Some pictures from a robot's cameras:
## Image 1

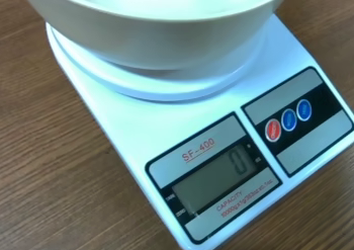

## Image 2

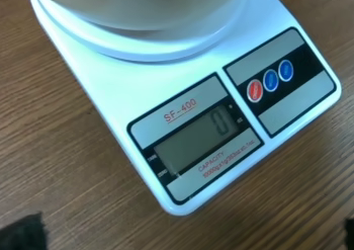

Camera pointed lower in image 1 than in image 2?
no

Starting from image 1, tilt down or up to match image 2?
down

